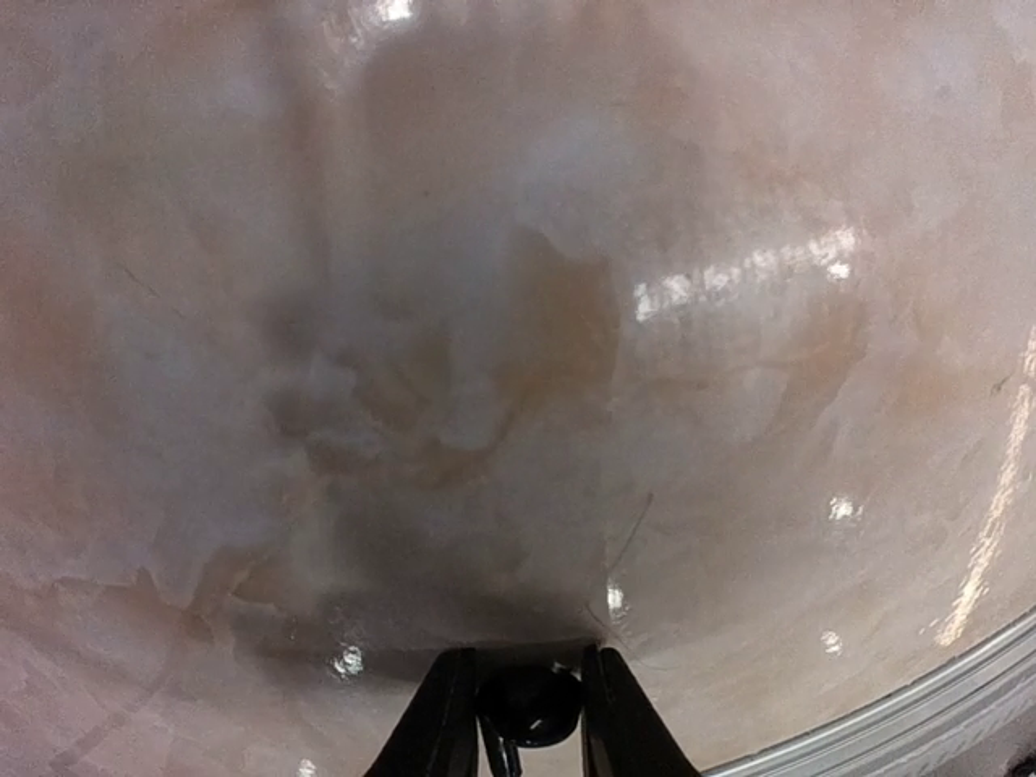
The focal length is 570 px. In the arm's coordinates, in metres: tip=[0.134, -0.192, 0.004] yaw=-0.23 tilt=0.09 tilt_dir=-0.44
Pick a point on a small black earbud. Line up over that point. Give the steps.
Small black earbud: at (534, 704)
Spot straight below the gripper: (526, 672)
Error right in the picture ≈ 0.001 m
Error up in the picture ≈ 0.001 m
Picture right, in the arm's axes = (cos(yaw), sin(yaw)) = (cos(-0.23), sin(-0.23)) = (0.974, -0.228)
Picture up, in the arm's axes = (-sin(yaw), cos(yaw)) = (0.228, 0.974)
Move = error right · picture right + error up · picture up = 0.001 · (0.974, -0.228) + 0.001 · (0.228, 0.974) = (0.001, 0.001) m
New position = tip + move = (0.134, -0.192) + (0.001, 0.001) = (0.135, -0.191) m
Distance to move = √(0.001² + 0.001²) = 0.001 m
Lined up to begin with (within 0.02 m)? 0.001 < 0.02, so yes
